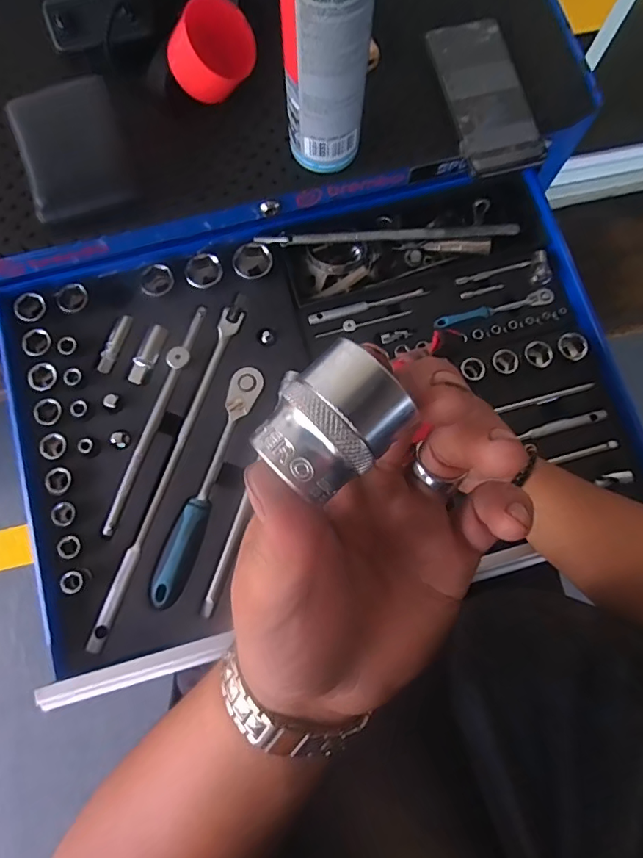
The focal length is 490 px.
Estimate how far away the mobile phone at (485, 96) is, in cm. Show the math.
Opposite edges: (464, 23), (510, 170)
True span across the line of sight ≈ 14.8 cm
Span in pixels = sqrt((510 - 464)^2 + (170 - 23)^2) = 154 px
Depth = focal length * true span / span in pixels = 490 * 14.8 / 154 = 47.1 cm
